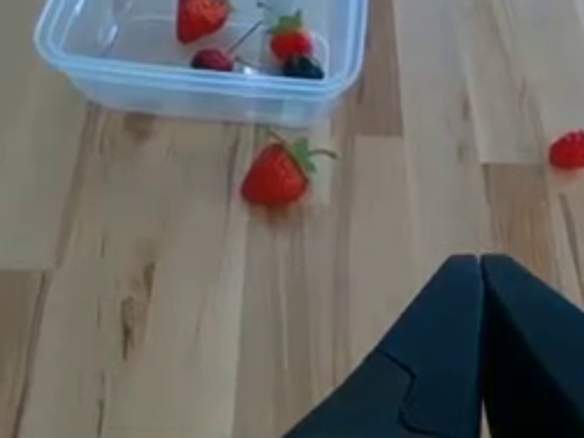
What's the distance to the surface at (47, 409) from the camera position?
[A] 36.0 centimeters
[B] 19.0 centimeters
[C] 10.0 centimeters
A
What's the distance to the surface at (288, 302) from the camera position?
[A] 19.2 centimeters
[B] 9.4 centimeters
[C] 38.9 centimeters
C
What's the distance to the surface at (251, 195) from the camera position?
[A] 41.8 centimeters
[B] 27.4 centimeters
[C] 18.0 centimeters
A
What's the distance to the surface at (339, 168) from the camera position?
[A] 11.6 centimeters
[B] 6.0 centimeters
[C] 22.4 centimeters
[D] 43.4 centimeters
D
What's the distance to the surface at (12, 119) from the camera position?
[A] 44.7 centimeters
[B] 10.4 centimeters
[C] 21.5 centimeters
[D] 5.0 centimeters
A
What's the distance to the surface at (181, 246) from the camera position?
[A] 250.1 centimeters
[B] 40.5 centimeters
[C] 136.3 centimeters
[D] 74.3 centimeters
B
